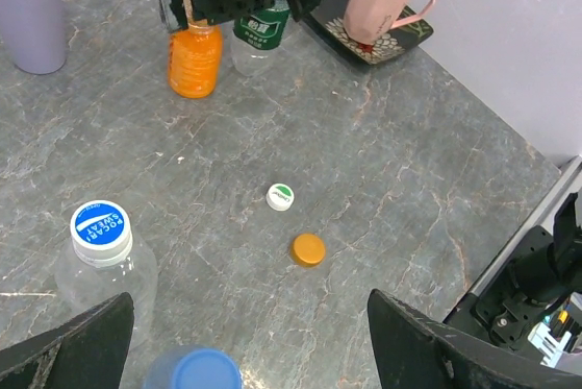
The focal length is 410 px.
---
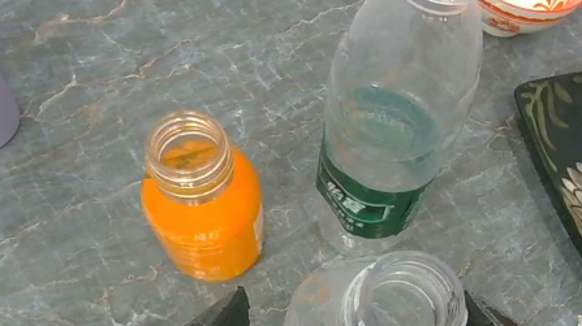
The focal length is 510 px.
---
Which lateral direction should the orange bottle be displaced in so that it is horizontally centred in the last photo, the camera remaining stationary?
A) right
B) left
A

